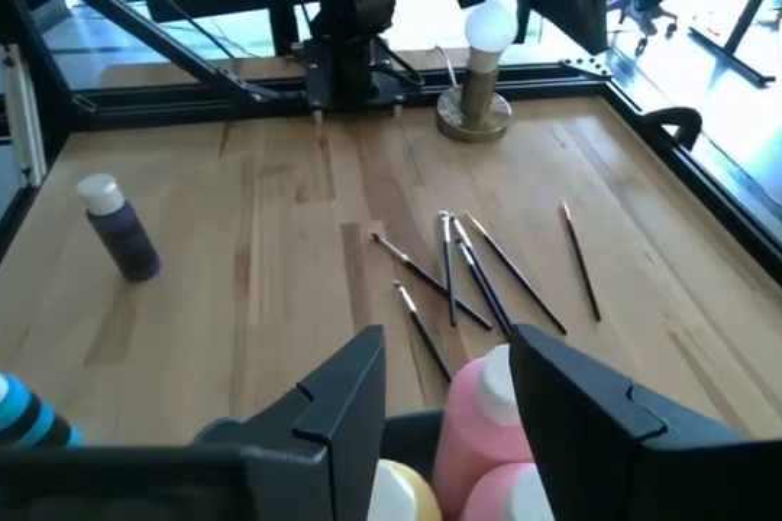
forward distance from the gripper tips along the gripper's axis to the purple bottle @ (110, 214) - 26.3cm
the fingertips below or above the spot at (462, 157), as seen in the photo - below
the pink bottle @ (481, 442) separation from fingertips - 10.2cm
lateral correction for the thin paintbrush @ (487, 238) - right
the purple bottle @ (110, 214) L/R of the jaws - left
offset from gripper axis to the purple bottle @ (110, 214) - left by 25.1cm; down by 4.1cm
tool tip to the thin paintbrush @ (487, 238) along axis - 35.5cm
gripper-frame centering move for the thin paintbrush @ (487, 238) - right by 6.4cm; down by 9.0cm
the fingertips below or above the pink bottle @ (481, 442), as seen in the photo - above
